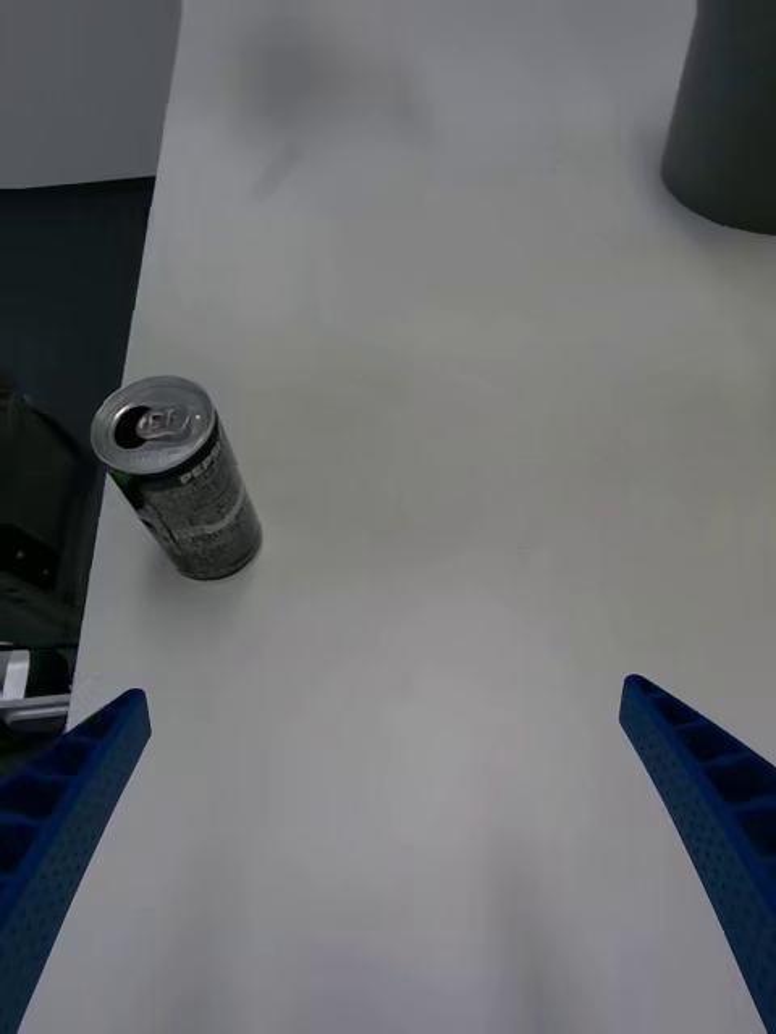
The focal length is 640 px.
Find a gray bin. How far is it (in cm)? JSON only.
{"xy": [728, 112], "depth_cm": 43.6}
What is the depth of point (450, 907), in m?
0.258
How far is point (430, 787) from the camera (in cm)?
28.2
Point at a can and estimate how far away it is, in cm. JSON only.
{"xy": [173, 480], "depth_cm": 26.0}
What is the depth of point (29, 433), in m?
0.505
